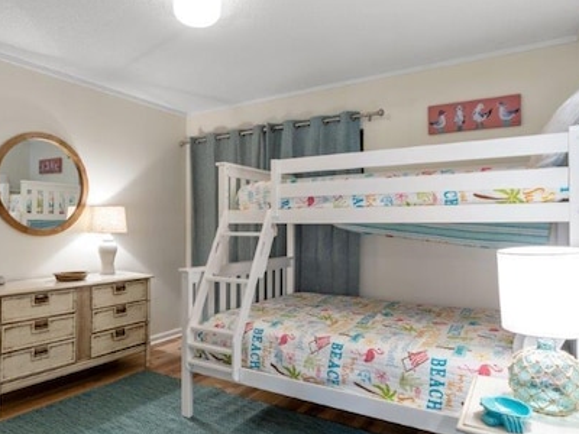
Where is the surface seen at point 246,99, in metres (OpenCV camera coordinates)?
(-0.41, -1.10, 4.04)

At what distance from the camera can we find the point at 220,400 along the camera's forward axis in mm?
2767

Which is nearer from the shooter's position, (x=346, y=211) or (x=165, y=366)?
(x=346, y=211)

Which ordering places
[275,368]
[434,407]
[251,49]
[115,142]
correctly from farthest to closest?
1. [115,142]
2. [251,49]
3. [275,368]
4. [434,407]

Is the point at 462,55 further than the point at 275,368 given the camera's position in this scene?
Yes

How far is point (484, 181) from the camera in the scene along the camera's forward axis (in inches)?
82.7

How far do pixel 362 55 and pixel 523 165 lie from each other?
4.16 ft

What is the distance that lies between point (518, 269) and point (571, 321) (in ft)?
0.68

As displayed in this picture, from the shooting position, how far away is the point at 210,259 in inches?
102

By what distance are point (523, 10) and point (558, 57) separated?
60 cm

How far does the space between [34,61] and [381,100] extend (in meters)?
2.61

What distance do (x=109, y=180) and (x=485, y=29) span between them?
2.94 m

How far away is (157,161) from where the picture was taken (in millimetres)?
4048

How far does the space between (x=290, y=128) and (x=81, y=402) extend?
8.51ft

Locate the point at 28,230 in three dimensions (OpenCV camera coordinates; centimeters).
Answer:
(-188, 10, 293)

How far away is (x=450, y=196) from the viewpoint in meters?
2.17

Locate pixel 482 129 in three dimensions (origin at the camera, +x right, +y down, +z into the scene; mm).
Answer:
(1325, -609, 3206)

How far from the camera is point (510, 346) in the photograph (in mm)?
2030

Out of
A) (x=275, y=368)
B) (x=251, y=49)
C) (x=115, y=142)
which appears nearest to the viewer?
(x=275, y=368)

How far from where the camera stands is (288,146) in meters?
3.73

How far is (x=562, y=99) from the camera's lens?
3.02 metres

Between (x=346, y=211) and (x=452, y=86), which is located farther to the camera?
(x=452, y=86)

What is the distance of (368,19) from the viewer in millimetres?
2577
